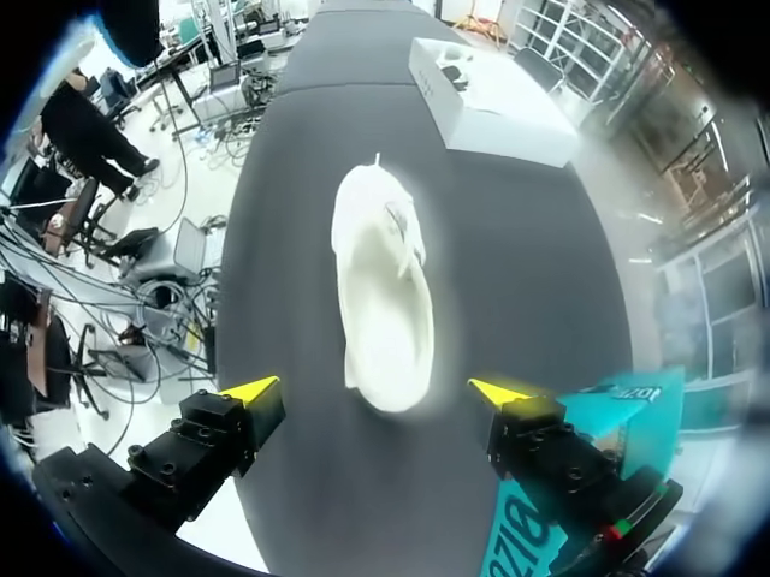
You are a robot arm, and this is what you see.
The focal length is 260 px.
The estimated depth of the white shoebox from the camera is 0.293 metres.
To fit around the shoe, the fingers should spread 0.075 metres.
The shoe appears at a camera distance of 0.222 metres.
